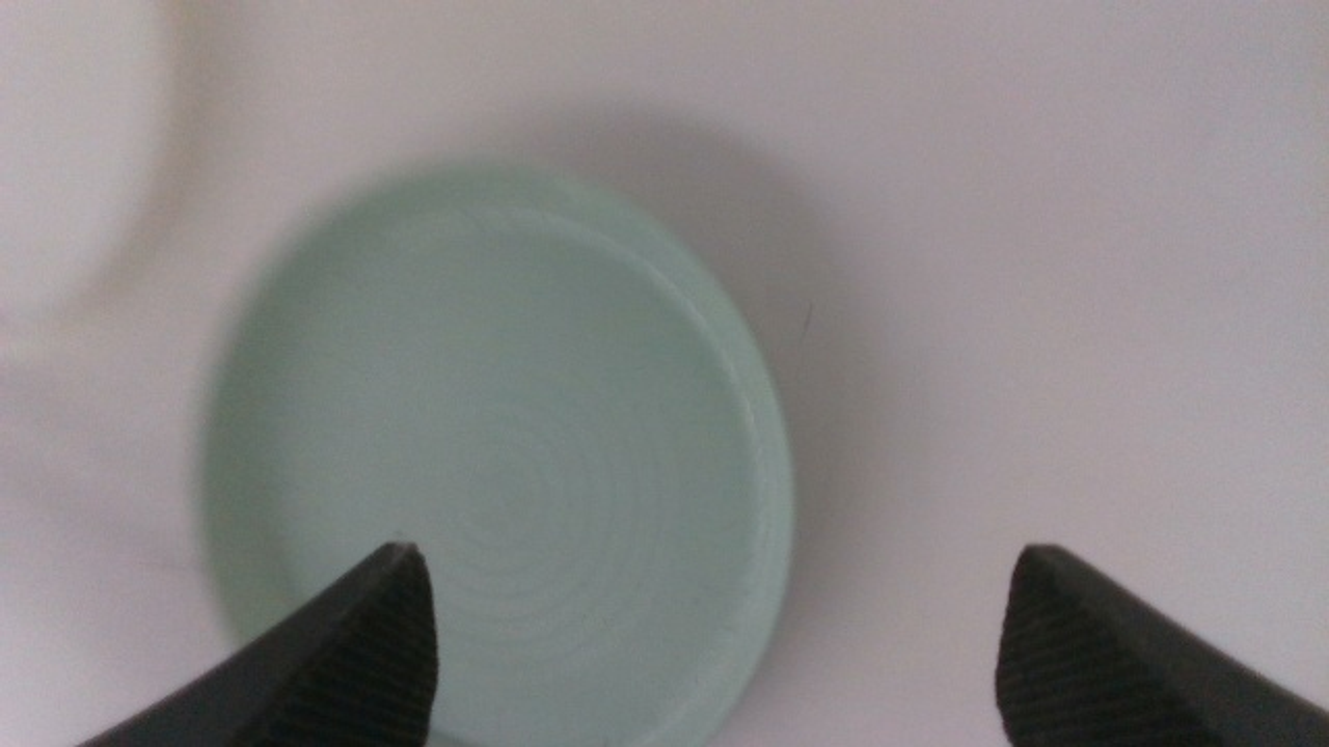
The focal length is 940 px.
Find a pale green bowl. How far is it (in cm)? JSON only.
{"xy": [495, 393], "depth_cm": 27.3}
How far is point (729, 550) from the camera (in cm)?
25.4
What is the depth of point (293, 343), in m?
0.289
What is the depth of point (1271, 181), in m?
0.231
